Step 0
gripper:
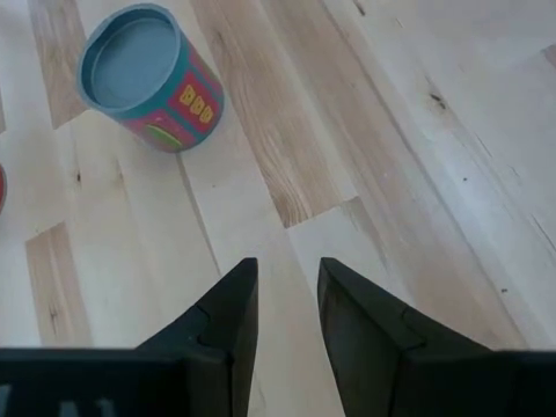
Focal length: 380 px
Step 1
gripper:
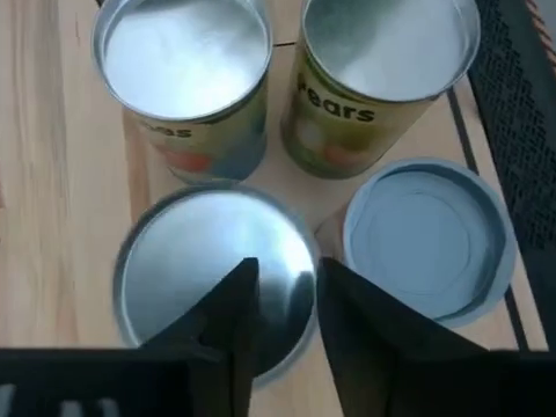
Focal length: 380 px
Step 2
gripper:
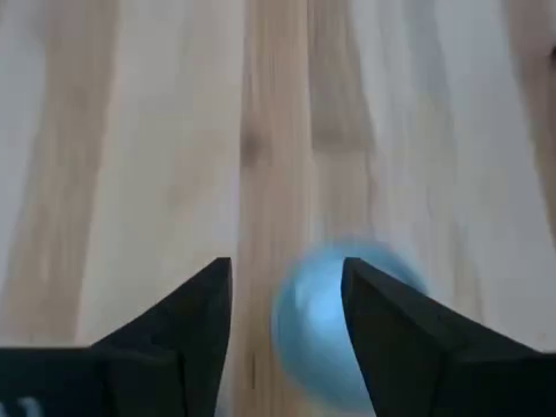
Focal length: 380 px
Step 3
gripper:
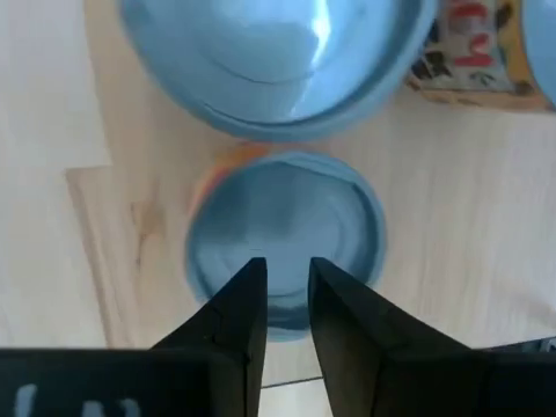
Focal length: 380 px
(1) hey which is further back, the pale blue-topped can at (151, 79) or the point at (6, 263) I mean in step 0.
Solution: The point at (6, 263).
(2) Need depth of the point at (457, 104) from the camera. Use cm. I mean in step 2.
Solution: 24.4 centimetres.
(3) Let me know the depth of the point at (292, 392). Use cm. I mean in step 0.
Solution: 18.8 centimetres.
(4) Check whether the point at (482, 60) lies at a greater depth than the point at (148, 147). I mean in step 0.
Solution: Nope.
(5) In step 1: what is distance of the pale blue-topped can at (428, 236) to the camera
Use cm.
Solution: 14.8 centimetres.
